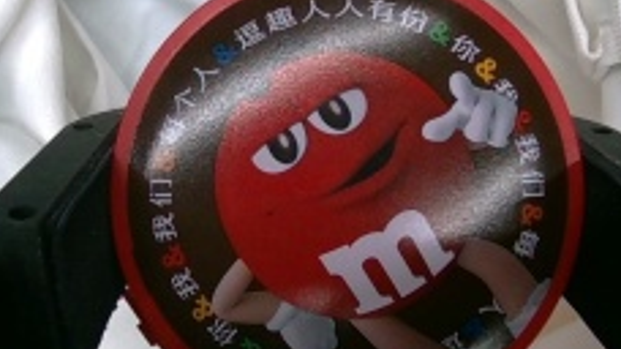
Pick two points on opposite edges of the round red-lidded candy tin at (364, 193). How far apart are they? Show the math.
Actual span ≈ 6.6 cm
Edges: (113, 193), (581, 193)
Span in pixels = 581 - 113 = 468 px
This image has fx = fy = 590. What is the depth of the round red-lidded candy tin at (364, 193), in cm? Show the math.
Depth = focal length * actual span / span in pixels = 590 * 6.6 / 468 = 8.3 cm
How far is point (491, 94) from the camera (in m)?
0.083
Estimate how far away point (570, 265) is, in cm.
8.3
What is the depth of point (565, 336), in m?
0.178
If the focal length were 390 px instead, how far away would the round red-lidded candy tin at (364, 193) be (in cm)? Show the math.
Depth = focal length * actual span / span in pixels = 390 * 6.6 / 468 = 5.5 cm
